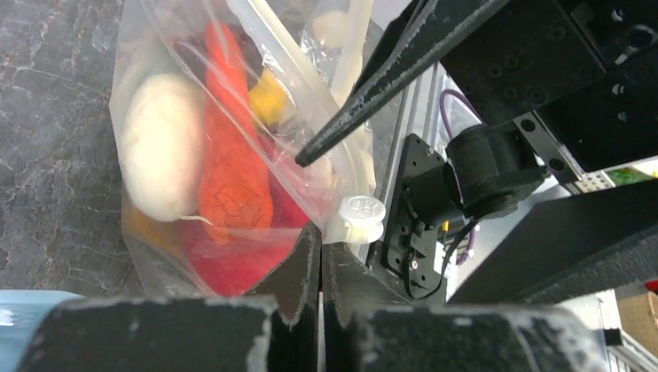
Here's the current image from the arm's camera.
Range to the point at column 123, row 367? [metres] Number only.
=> 0.030
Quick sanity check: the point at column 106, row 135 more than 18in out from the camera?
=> nope
